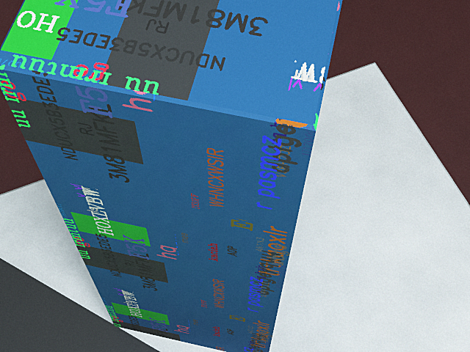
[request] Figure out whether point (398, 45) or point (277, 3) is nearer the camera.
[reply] point (277, 3)
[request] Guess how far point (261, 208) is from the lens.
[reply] 184 mm
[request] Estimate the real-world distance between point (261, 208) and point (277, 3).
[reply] 54 mm
